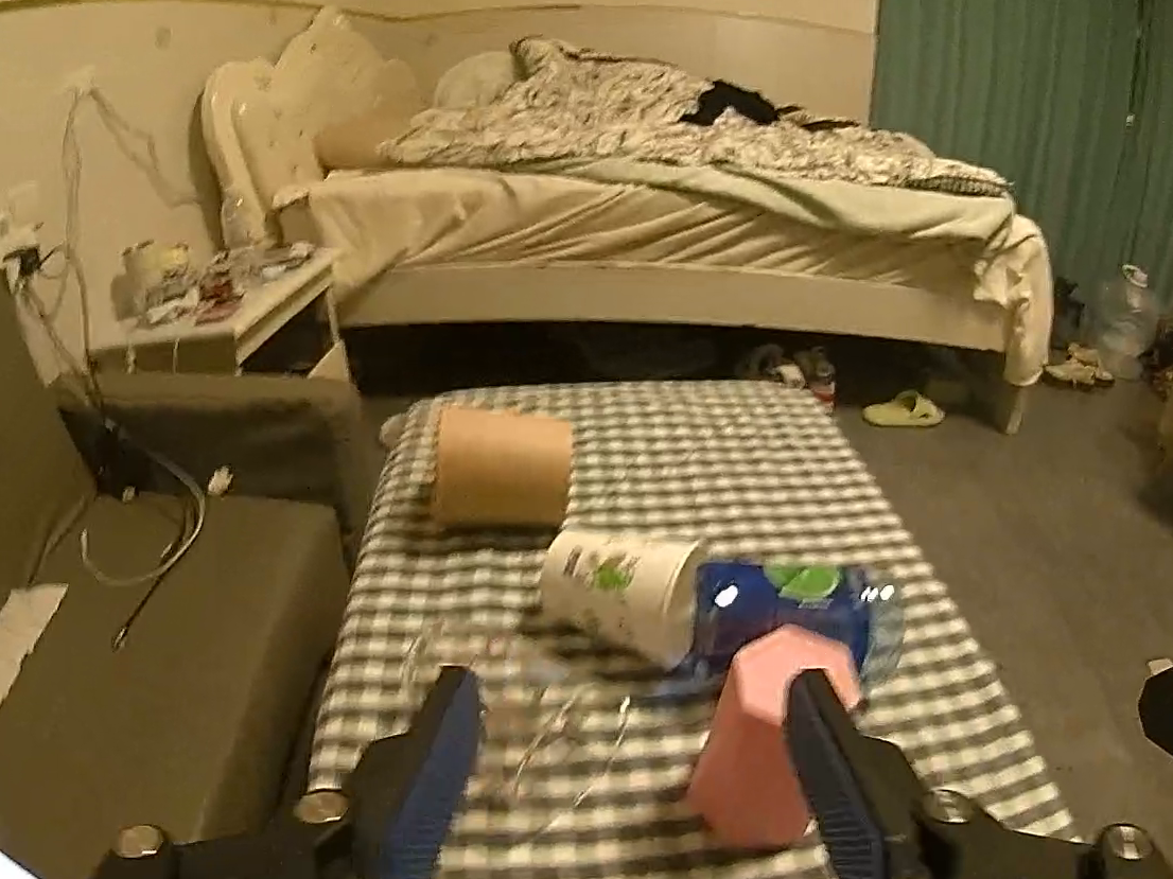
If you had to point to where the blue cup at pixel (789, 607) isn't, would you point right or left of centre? left
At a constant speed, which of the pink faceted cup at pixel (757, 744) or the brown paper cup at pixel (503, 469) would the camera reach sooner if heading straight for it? the pink faceted cup
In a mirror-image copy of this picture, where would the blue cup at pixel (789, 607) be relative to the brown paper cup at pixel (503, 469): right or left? left
